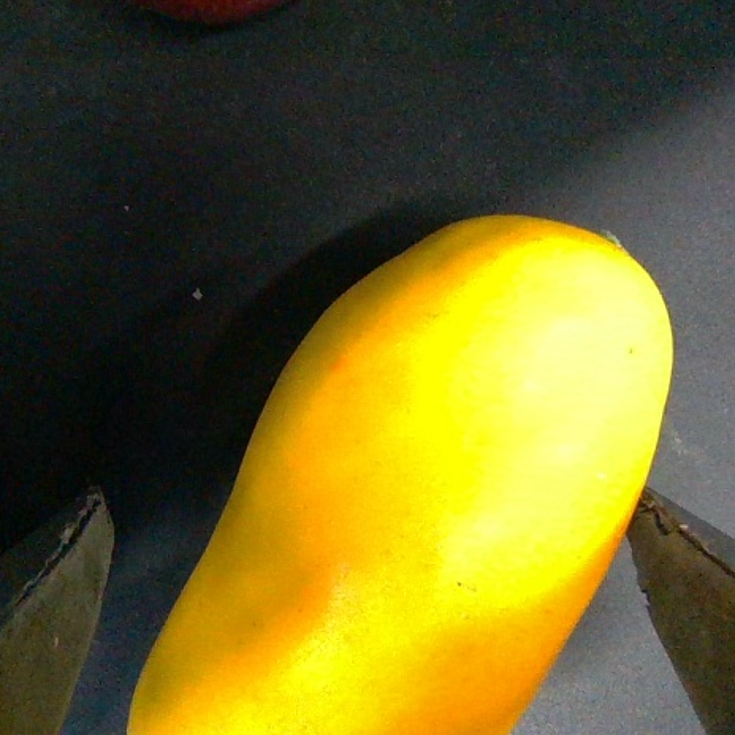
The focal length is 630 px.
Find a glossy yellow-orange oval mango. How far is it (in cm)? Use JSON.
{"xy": [430, 482], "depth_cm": 8.5}
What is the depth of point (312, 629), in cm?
8.5
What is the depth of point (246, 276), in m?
0.140
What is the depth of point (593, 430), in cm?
8.7
